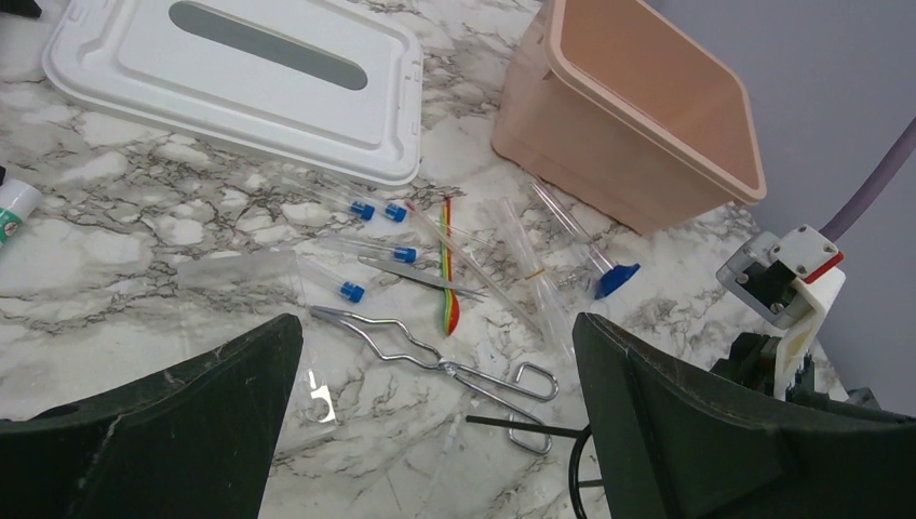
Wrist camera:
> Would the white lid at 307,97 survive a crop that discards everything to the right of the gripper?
yes
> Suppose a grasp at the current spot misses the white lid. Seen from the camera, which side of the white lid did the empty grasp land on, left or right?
right
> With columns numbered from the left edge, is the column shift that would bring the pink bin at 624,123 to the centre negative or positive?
negative
